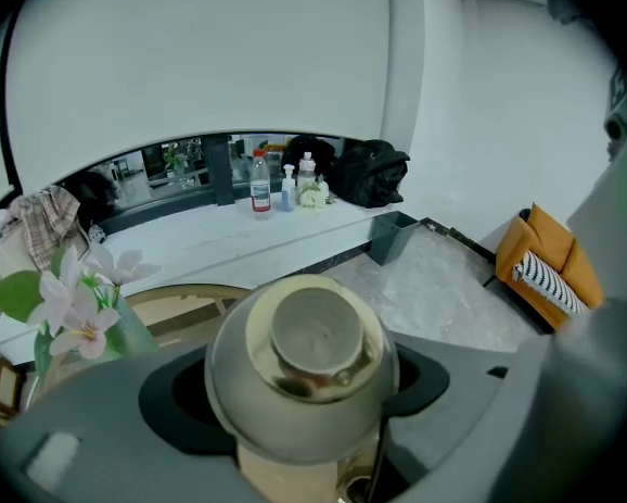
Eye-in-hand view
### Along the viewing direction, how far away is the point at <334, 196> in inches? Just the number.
31.9

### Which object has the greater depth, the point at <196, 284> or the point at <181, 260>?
point at <181, 260>

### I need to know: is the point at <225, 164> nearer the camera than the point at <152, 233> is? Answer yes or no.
No.

